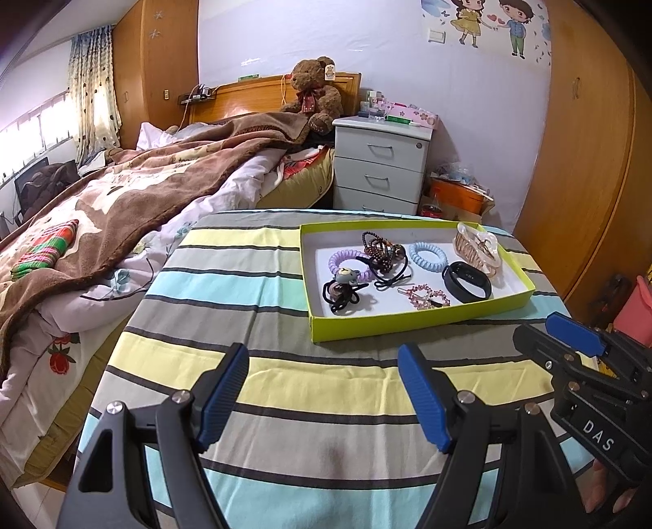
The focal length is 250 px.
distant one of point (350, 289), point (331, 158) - point (331, 158)
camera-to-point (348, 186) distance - 104.9cm
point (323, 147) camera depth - 101.8cm
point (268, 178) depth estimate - 79.4cm
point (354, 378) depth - 19.2cm
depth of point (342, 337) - 21.6cm
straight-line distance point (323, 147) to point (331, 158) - 7.3cm
